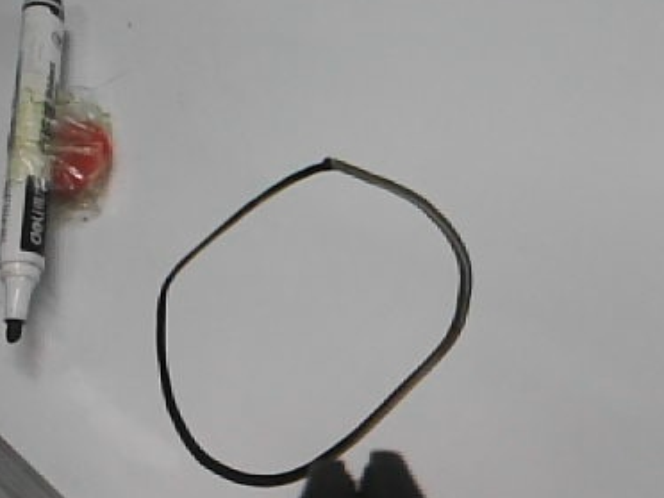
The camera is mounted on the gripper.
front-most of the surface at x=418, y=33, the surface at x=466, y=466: the surface at x=466, y=466
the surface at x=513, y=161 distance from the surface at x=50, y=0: 18.8 centimetres
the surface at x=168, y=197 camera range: 32.2 centimetres
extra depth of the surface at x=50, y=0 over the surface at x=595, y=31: 5.8 centimetres
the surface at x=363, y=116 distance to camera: 30.5 centimetres
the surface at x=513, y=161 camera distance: 28.0 centimetres
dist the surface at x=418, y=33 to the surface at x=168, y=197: 10.7 centimetres
